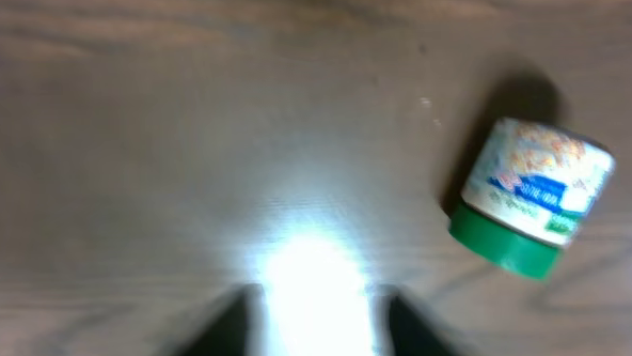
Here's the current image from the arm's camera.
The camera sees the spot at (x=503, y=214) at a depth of 0.202 m.
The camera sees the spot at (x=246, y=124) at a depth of 0.236 m.
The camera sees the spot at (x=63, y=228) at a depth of 0.246 m.
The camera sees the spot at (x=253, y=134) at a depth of 0.238 m.
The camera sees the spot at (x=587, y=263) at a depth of 0.278 m.
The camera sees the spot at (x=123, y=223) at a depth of 0.247 m.
